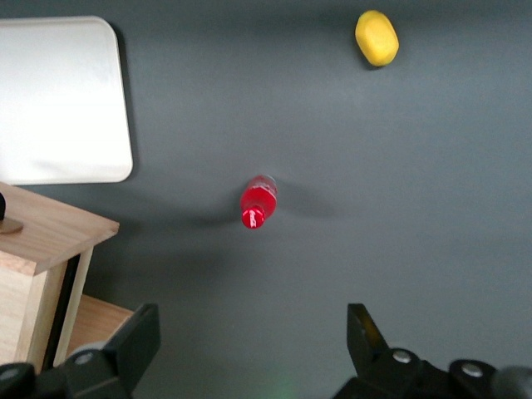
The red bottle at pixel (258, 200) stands 186 millimeters high.
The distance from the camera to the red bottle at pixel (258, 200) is 427 millimeters.
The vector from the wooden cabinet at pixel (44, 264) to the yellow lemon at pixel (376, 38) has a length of 506 millimeters.
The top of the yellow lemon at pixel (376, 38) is 50 millimeters above the tabletop.
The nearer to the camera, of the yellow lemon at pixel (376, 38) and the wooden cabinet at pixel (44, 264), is the wooden cabinet.
